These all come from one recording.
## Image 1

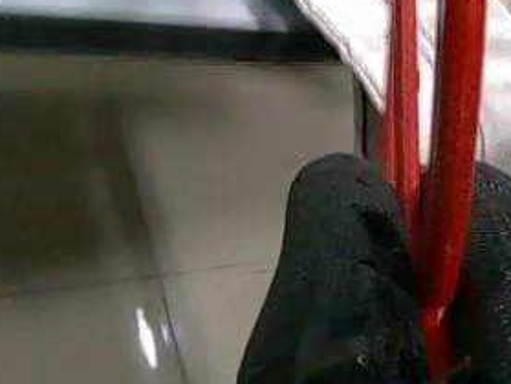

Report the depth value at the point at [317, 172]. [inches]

3

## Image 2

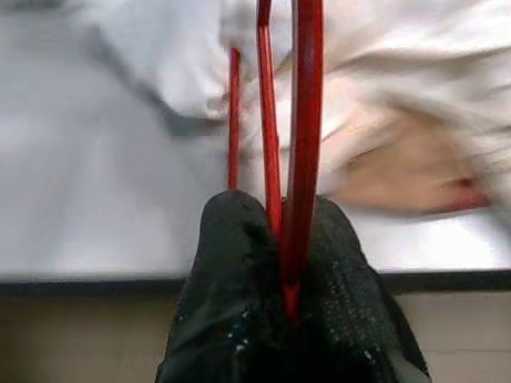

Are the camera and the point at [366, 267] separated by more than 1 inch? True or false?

true

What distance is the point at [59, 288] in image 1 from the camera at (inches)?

38

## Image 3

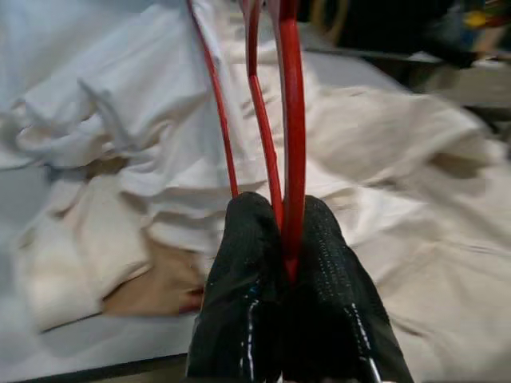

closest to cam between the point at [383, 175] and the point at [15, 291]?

point at [15, 291]

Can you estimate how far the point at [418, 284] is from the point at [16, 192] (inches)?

14

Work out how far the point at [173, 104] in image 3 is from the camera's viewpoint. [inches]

9

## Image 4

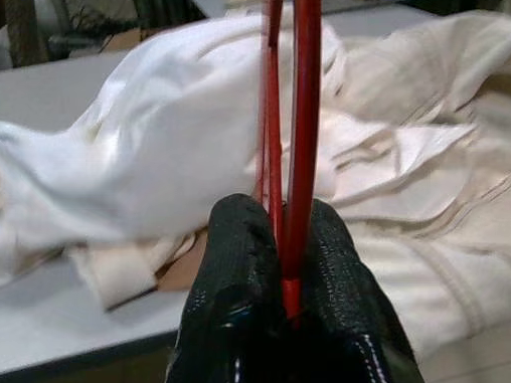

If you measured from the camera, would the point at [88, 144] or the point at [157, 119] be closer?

point at [157, 119]

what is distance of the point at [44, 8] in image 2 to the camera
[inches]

11

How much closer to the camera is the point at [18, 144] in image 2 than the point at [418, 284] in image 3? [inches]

3

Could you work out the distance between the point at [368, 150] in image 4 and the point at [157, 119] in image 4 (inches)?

6

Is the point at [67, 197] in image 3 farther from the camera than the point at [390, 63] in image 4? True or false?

false

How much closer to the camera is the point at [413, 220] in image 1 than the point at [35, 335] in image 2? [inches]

31

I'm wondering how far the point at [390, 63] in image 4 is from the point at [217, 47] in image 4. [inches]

7

